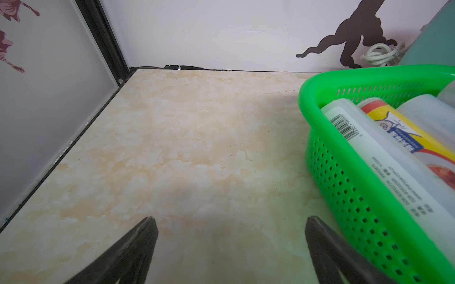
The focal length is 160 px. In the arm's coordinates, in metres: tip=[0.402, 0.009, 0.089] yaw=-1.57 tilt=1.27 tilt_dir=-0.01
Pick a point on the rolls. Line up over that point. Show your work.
Rolls: pixel (384, 157)
Spot straight below the gripper: (228, 255)
Error right in the image ≈ 0.119 m
Error up in the image ≈ 0.042 m
Image right, in the arm's axes = (cos(yaw), sin(yaw)) = (cos(-1.57), sin(-1.57)) = (0.001, -1.000)
Image up, in the arm's axes = (-sin(yaw), cos(yaw)) = (1.000, 0.001)
Move = error right × image right + error up × image up = 0.119 × (0.001, -1.000) + 0.042 × (1.000, 0.001) = (0.042, -0.119) m
Target = tip + move = (0.402, 0.009) + (0.042, -0.119) = (0.444, -0.110) m
Length of the move = √(0.042² + (-0.119)²) = 0.126 m
Lined up before moving (within 0.02 m)? 0.126 ≥ 0.02, so no
